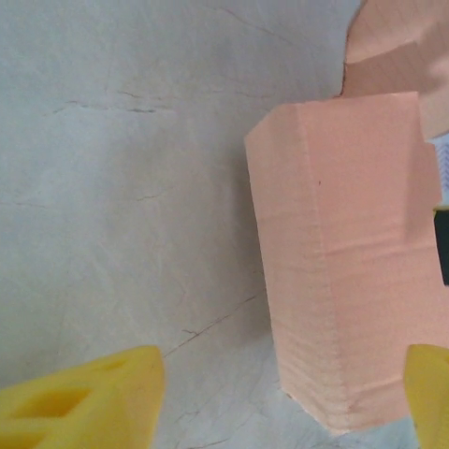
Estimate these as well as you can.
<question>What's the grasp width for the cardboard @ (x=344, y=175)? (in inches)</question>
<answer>Around 2.5 inches, I'd say.</answer>
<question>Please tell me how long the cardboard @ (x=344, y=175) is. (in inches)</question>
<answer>Somewhere around 4.4 inches.</answer>
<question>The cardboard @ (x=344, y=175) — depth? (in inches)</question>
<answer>Looks like 4.8 inches.</answer>
